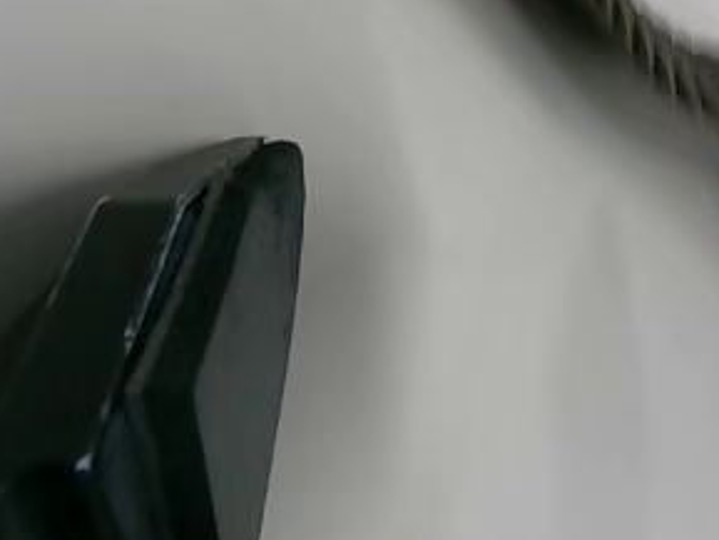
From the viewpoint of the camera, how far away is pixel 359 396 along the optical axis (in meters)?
0.104

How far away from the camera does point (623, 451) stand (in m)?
0.130

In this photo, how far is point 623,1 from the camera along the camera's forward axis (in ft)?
0.402

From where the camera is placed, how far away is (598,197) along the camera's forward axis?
13.3 centimetres

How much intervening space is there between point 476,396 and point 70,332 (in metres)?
0.062

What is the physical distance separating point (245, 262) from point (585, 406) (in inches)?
2.75

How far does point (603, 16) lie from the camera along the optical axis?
0.123 metres

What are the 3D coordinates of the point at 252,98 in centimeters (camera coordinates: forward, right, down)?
(9.7, -1.0, -1.7)

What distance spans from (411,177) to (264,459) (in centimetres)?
4.4

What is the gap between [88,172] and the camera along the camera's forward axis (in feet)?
0.285

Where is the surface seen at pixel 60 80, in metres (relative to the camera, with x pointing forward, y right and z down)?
(0.085, -0.025, -0.016)

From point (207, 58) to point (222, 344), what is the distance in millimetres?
37

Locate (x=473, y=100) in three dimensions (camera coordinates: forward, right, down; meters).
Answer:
(0.119, 0.014, -0.021)

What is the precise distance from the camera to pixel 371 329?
0.348ft

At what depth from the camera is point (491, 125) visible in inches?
4.77

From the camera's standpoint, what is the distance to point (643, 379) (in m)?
0.134
